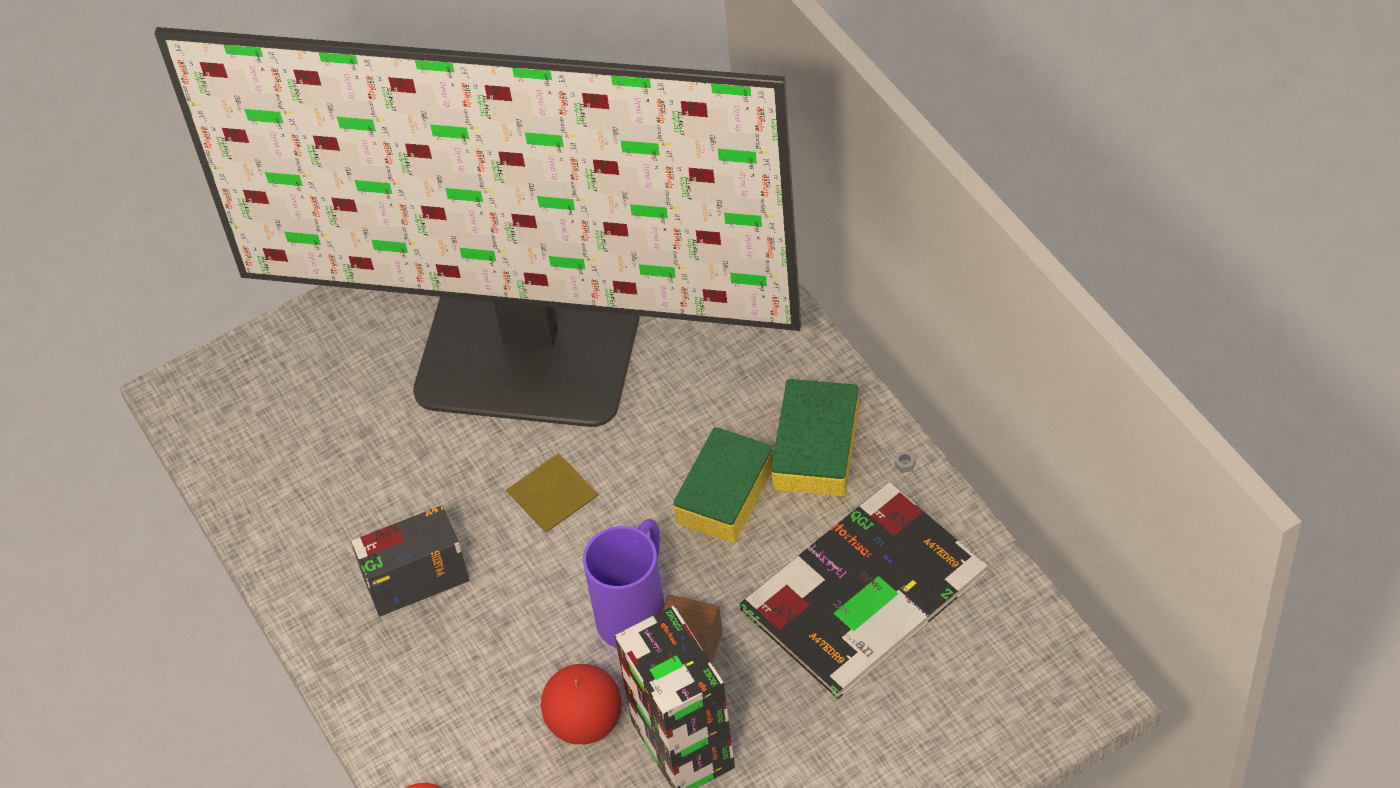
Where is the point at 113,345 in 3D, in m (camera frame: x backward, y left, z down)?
(-3.828, 0.898, -0.074)

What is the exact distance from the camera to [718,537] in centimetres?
250.2

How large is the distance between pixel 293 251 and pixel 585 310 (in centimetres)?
30.7

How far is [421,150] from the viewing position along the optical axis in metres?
2.403

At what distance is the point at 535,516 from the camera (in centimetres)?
253.4

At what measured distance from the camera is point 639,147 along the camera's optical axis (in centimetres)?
234.3

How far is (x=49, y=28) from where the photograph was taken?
13.917 ft

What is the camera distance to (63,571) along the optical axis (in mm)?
3591

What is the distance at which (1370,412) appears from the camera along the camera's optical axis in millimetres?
3587

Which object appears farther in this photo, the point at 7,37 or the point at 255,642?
the point at 7,37

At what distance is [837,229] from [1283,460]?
3.383 ft

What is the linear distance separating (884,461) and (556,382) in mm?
356

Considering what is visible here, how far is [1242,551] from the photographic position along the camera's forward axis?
2.283 metres

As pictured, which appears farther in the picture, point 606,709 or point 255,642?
point 255,642

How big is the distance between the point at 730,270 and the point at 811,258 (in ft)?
1.598

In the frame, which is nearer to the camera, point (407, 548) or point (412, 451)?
point (407, 548)

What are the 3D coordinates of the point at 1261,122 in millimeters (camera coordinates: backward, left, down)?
(-3922, -881, -426)

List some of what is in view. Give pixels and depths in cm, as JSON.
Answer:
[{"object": "book", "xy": [863, 589], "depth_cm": 244.3}, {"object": "sponge", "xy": [815, 437], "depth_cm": 252.3}]
